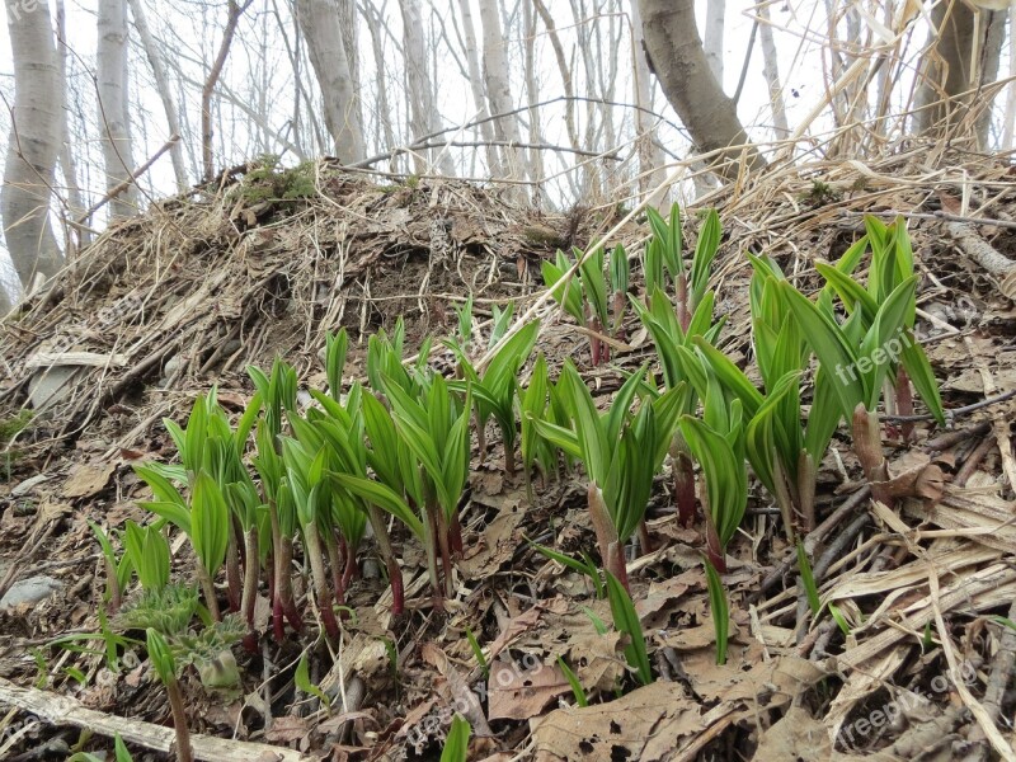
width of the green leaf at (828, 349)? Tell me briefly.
Close to 0.028 m.
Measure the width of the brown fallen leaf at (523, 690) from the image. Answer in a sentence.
I'd estimate 0.062 m.
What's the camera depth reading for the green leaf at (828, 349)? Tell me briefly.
Somewhere near 0.643 m.
